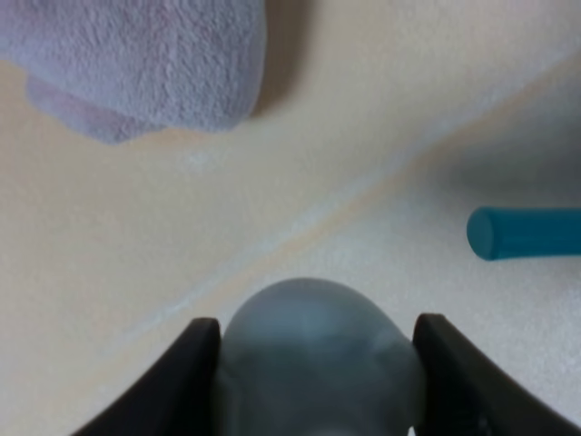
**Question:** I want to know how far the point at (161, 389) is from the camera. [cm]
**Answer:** 8.6

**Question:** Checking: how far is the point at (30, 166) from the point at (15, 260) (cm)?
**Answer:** 4.9

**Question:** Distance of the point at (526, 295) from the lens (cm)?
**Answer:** 27.2

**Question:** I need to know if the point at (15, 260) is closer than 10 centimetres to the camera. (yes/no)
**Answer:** no

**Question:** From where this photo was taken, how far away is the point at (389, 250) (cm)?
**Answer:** 27.1

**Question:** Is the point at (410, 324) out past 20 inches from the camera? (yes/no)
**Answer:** no

